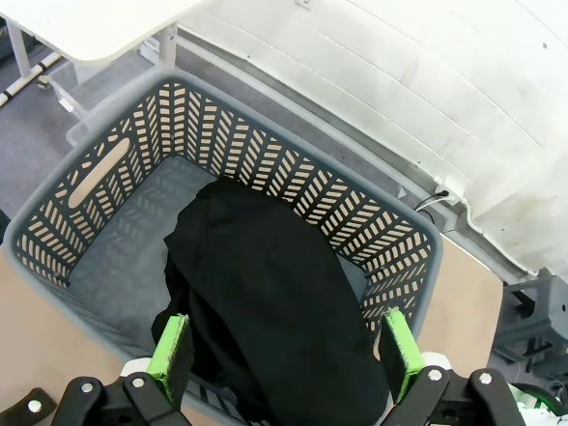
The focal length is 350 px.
Which one's further back, the point at 39,102 or the grey lattice basket @ 115,160? Reply in plain English.
Between the point at 39,102 and the grey lattice basket @ 115,160, the one lying at greater depth is the point at 39,102.
Which one's further back, the point at 196,316 or the point at 515,301? Reply in plain English.
Between the point at 196,316 and the point at 515,301, the one lying at greater depth is the point at 515,301.
Which one's further back, the point at 453,191 or the point at 310,283? Reply in plain English.
Between the point at 453,191 and the point at 310,283, the one lying at greater depth is the point at 453,191.
Which one's further back, the point at 302,279 or the point at 399,184? Reply in plain English.
Between the point at 302,279 and the point at 399,184, the one lying at greater depth is the point at 399,184.
Straight-line distance, the point at 515,301 to the grey lattice basket @ 115,160? Reply in plain English.
The direct distance between the point at 515,301 and the grey lattice basket @ 115,160 works out to 191.9 centimeters.
